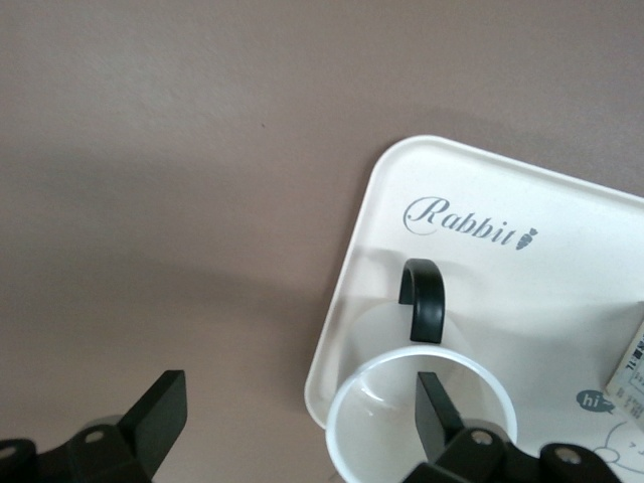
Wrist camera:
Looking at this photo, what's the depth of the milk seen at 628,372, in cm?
Approximately 26.2 centimetres.

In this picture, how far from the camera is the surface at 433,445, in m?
Approximately 0.125 metres.

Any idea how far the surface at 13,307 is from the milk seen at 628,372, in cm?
Approximately 44.6 centimetres.

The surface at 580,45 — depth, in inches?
Approximately 9.2 inches.

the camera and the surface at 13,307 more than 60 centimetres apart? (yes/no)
No.

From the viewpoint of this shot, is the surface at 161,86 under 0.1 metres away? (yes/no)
No.

